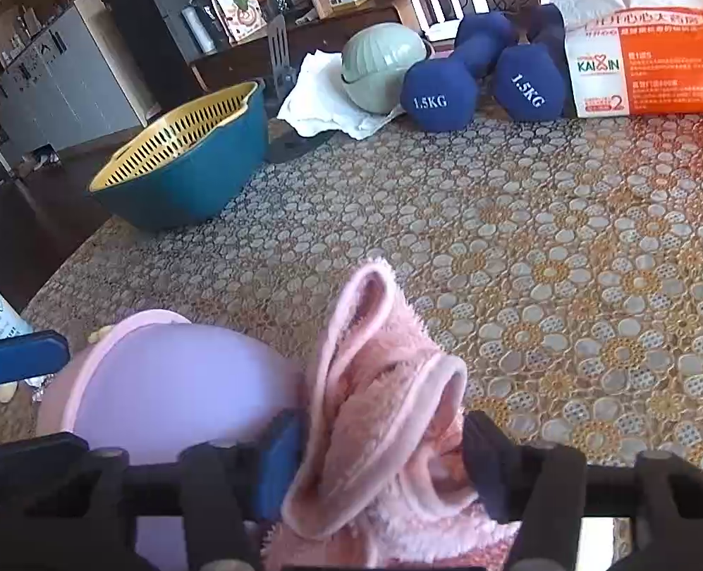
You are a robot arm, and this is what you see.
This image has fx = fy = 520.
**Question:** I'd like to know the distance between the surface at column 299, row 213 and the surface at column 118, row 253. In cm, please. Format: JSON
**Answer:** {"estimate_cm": 22.6}

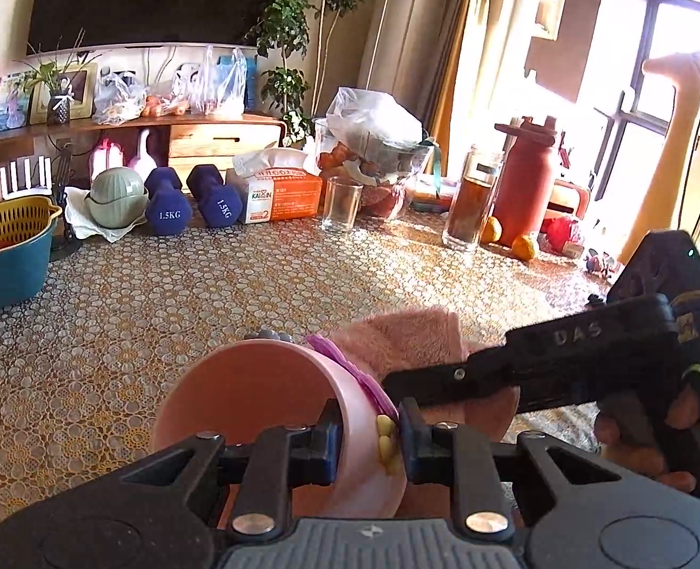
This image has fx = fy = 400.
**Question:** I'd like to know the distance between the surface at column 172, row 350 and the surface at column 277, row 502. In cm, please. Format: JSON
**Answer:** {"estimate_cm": 29.0}

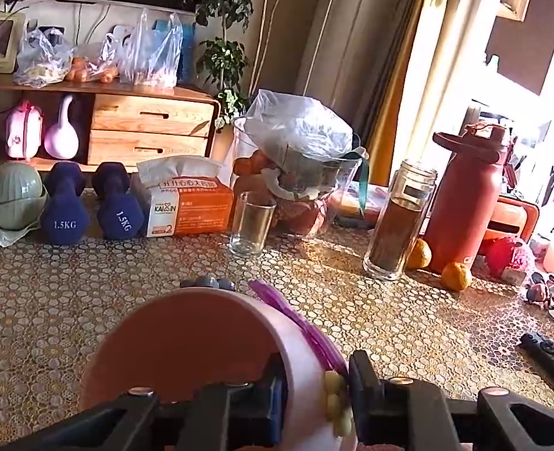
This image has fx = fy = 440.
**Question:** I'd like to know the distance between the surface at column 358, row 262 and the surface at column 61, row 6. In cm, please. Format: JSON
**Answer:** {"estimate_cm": 174.0}

